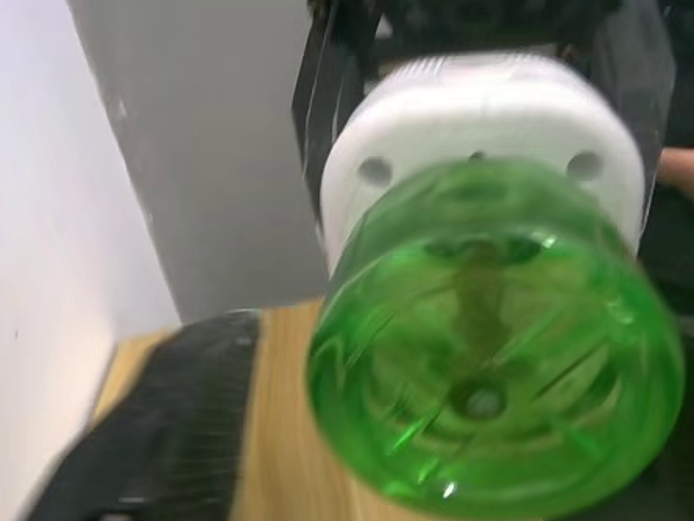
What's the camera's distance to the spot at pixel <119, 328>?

Close to 584 millimeters.

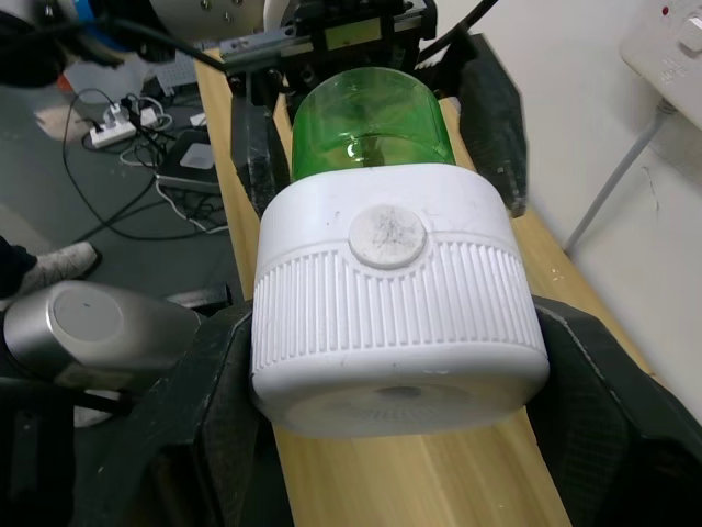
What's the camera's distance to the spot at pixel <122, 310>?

Close to 380 millimeters.

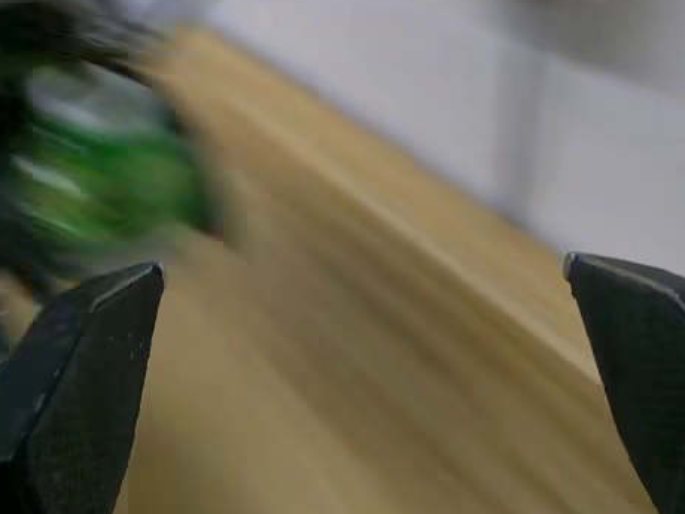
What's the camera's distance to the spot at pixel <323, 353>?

Close to 318 millimeters.

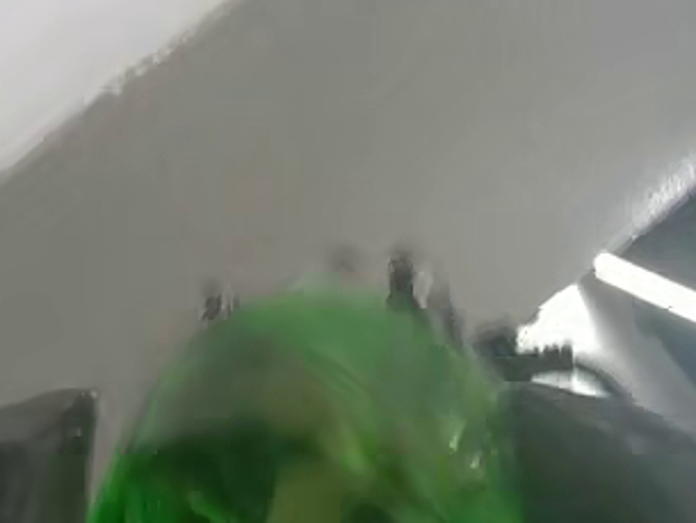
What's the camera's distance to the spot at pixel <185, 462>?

Close to 86 millimeters.

